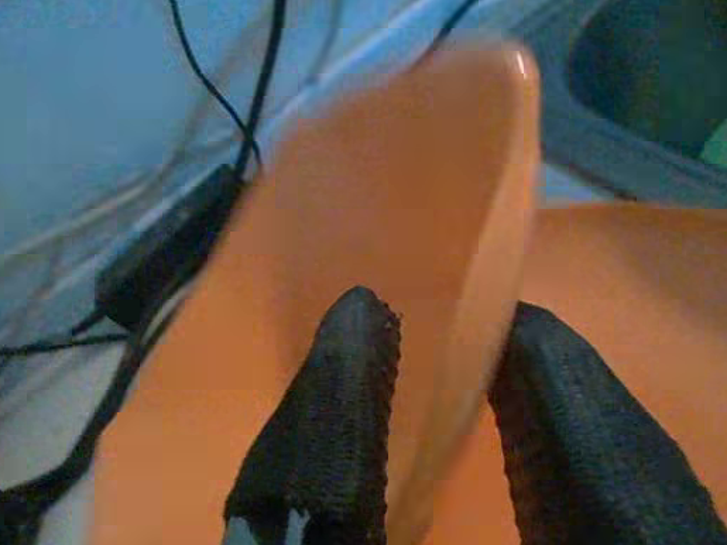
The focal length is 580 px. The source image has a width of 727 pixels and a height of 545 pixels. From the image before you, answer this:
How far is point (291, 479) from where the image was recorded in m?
0.060

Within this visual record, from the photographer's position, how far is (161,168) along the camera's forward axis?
427mm

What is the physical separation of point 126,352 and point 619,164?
0.301 m

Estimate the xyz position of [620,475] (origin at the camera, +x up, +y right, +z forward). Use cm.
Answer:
(-2.1, 2.7, 5.8)

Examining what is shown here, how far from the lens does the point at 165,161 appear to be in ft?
1.394

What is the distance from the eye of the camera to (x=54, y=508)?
0.328 meters

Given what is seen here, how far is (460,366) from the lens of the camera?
80mm

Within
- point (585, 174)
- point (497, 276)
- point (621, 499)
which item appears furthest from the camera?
point (585, 174)

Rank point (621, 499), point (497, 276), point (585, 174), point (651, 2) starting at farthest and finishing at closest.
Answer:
point (651, 2) → point (585, 174) → point (497, 276) → point (621, 499)

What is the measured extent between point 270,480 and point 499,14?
42.3cm

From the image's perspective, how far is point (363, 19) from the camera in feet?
1.364

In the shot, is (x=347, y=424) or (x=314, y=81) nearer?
(x=347, y=424)

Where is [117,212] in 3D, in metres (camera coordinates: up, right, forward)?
(0.045, -0.183, 0.437)

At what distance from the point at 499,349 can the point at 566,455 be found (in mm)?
20

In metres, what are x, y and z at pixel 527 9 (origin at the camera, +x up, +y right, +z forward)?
(0.185, 0.115, 0.398)

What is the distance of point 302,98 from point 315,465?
0.402 meters

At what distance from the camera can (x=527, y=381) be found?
7.3 cm

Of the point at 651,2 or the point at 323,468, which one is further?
the point at 651,2

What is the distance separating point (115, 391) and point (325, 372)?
0.317 metres

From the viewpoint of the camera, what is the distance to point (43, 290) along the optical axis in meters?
0.454

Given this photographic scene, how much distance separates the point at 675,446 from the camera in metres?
0.063

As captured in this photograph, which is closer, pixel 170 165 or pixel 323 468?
pixel 323 468
